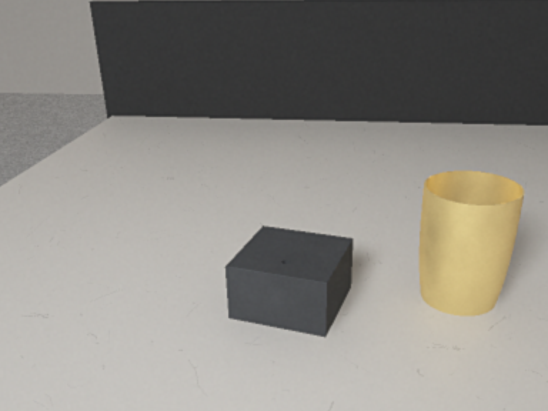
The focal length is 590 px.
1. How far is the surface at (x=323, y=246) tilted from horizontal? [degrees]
0 deg.
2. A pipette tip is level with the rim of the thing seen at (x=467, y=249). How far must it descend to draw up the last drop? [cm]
11 cm.
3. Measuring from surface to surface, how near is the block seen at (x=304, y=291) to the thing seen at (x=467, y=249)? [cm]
6 cm.
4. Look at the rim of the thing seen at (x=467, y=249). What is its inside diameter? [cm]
8 cm.
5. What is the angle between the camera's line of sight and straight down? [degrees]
67 deg.
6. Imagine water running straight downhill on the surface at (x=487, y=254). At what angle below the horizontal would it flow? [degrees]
88 deg.
